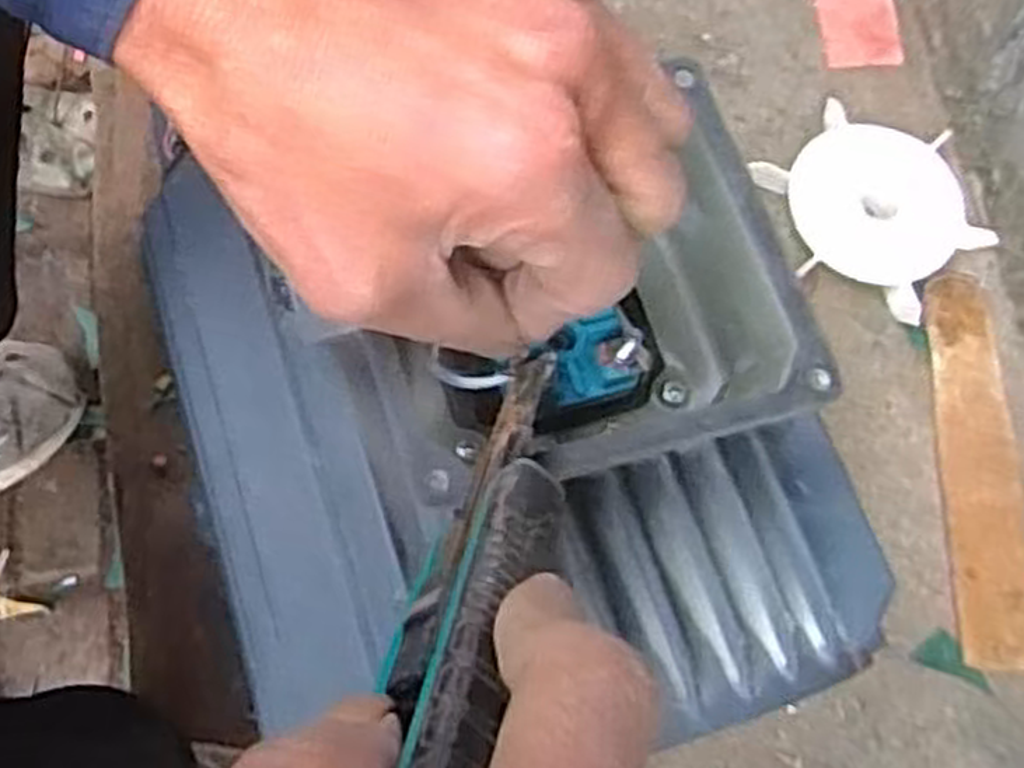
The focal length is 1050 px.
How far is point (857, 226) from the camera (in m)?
0.595
